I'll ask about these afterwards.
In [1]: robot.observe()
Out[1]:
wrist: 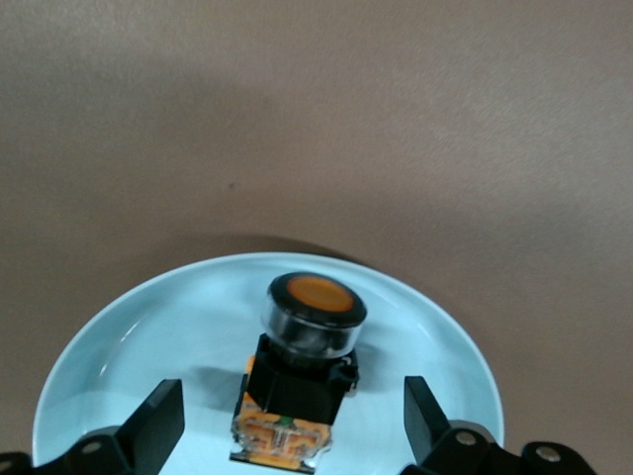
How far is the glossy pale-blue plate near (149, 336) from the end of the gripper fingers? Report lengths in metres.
around 0.064 m
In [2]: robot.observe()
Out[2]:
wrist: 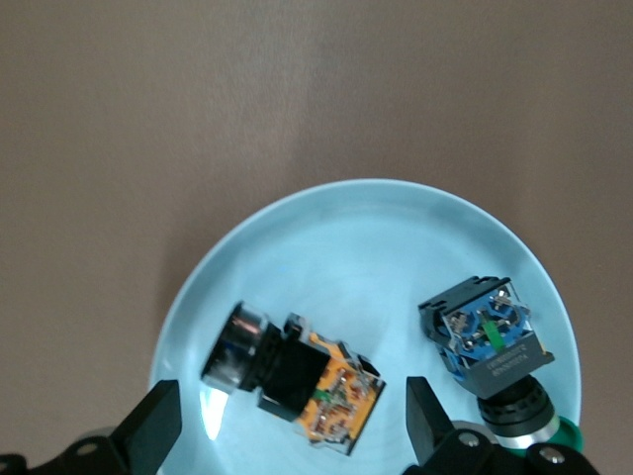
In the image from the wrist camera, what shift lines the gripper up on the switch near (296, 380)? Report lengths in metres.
0.002 m right and 0.009 m up
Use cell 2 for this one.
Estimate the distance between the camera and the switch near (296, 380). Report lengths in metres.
around 0.151 m
